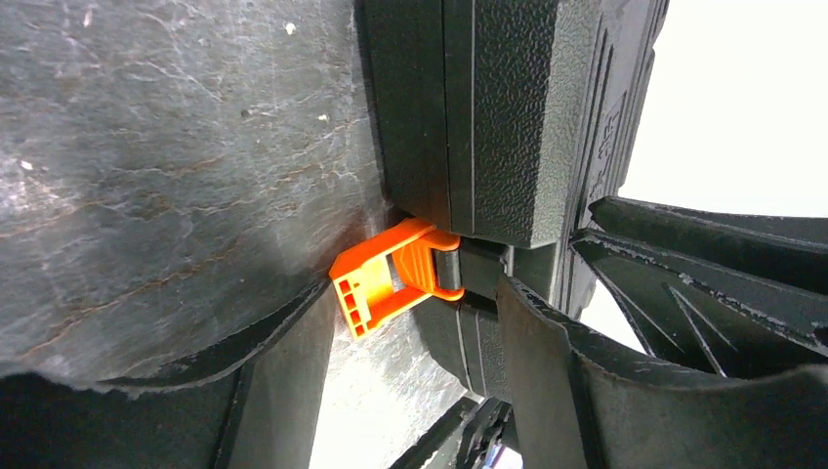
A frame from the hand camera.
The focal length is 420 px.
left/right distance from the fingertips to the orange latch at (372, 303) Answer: Roughly 1.6 cm left for the orange latch at (372, 303).
